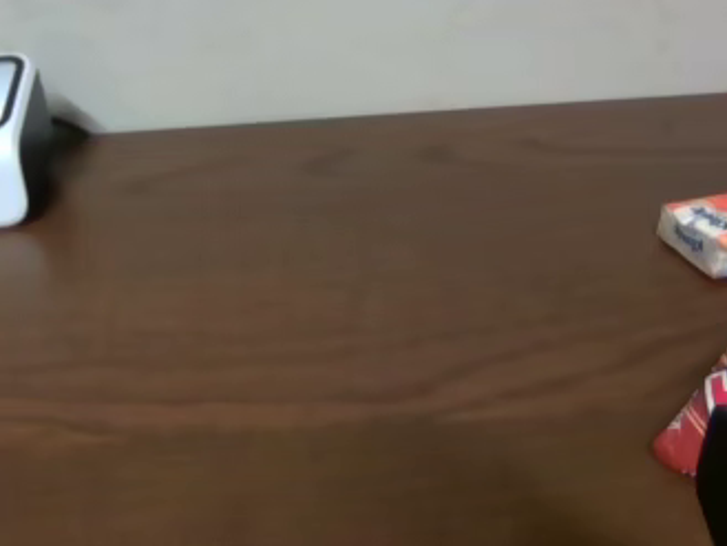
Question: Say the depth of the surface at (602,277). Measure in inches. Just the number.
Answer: 16.1

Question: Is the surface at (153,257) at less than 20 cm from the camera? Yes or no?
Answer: No.

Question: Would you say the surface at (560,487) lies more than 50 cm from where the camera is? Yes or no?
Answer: No.

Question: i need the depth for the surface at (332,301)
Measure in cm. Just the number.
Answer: 39.6

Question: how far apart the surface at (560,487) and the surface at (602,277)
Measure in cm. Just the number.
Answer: 15.0

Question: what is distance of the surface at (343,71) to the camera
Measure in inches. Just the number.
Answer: 22.7

